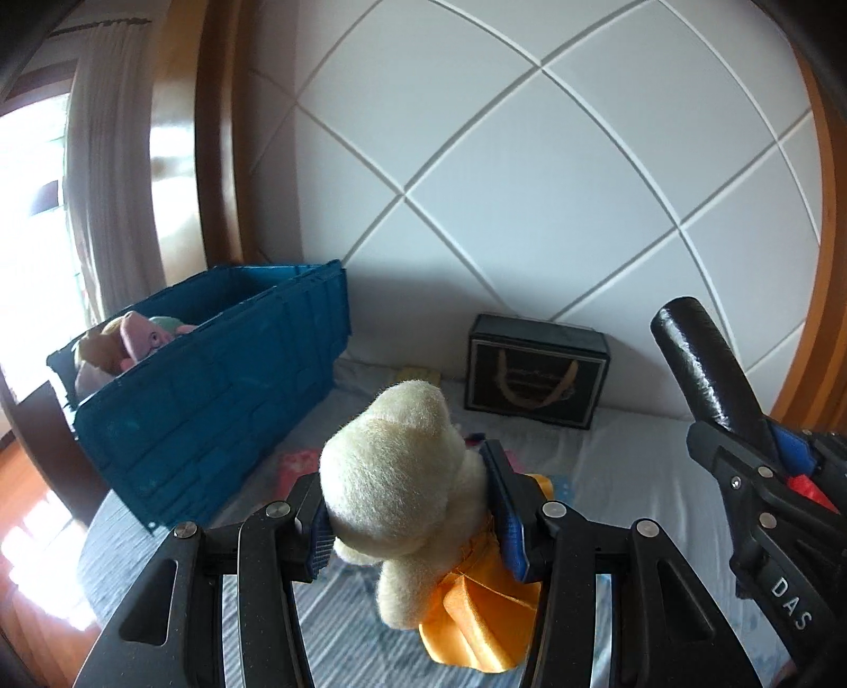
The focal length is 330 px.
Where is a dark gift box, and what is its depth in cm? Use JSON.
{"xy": [535, 371], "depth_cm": 58.7}
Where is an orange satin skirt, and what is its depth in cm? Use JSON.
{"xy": [477, 619], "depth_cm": 7.8}
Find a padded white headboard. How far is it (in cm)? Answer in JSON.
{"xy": [530, 186], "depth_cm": 54.7}
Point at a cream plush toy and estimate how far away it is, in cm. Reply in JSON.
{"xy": [403, 477], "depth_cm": 8.3}
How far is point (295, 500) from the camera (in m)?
0.08
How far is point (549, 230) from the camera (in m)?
0.57
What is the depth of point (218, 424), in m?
0.38
